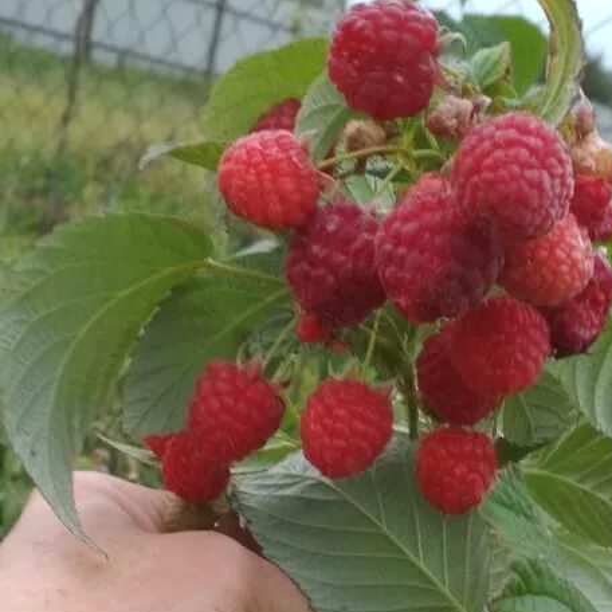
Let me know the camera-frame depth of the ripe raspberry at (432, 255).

0.320 m

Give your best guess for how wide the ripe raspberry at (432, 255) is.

0.023 m

